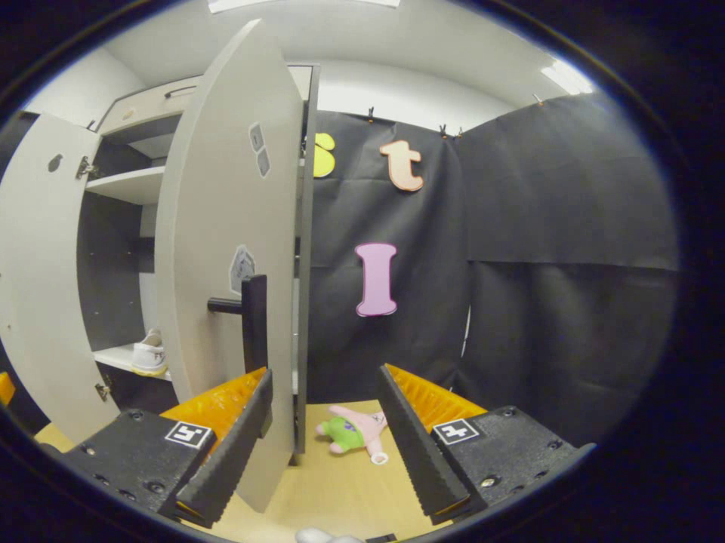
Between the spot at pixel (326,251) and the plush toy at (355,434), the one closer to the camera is the plush toy at (355,434).
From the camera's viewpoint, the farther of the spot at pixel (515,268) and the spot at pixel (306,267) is the spot at pixel (515,268).
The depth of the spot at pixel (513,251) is 76.7 cm.
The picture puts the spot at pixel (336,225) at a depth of 90.7 cm.
